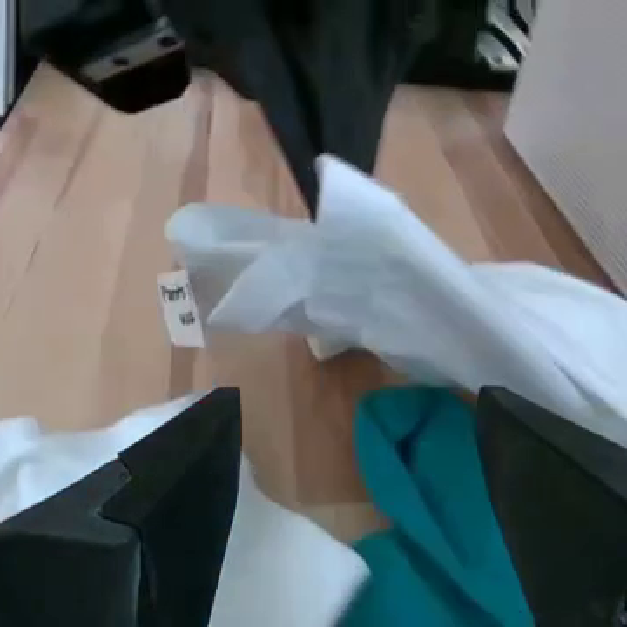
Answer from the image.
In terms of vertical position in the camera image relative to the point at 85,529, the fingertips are further up.
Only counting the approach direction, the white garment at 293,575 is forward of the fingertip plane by 43 mm.
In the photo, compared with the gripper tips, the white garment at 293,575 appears lower.
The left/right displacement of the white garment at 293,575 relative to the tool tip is 14 mm left.
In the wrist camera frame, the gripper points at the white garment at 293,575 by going down.
